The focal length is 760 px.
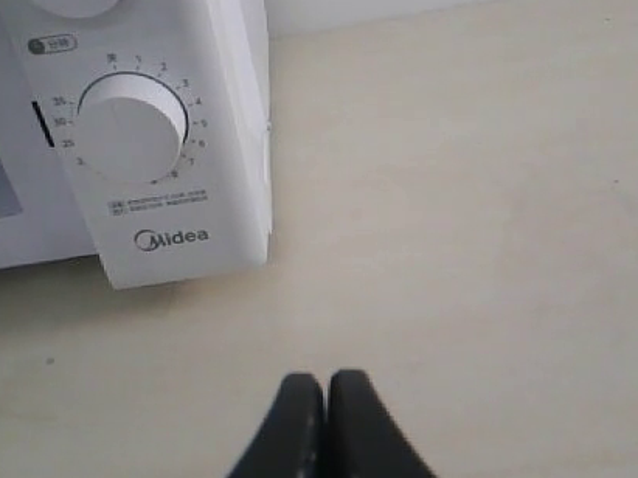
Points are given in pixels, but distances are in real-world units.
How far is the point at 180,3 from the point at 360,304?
16.5 cm

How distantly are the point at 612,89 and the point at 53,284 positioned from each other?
370 mm

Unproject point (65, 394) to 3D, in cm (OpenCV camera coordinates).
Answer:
(-11.8, 7.3, 36.1)

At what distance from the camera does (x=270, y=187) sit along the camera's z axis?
1.556 ft

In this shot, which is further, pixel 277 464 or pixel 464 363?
pixel 464 363

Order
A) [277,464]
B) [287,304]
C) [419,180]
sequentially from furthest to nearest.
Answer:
[419,180], [287,304], [277,464]

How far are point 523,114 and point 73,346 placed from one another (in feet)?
1.015

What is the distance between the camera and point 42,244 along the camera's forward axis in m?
0.411

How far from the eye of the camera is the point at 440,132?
1.617ft

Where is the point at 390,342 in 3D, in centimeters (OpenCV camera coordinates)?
(3.3, 4.8, 35.5)

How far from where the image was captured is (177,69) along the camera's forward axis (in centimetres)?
31.4

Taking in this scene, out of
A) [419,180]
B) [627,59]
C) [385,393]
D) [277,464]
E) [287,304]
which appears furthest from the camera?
[627,59]

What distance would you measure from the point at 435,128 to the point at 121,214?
22.8cm

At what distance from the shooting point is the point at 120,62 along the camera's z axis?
1.020 ft

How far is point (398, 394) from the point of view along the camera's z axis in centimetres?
33.0

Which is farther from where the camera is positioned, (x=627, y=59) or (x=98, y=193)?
(x=627, y=59)

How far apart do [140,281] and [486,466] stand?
18.9cm

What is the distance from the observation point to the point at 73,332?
0.394 m

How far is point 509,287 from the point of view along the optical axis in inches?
14.61

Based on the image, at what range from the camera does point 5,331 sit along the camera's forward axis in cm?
40.4

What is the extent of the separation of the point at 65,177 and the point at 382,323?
0.172 meters

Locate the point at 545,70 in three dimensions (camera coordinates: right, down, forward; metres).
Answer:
(0.159, -0.119, 0.536)

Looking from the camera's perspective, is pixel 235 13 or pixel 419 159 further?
pixel 419 159
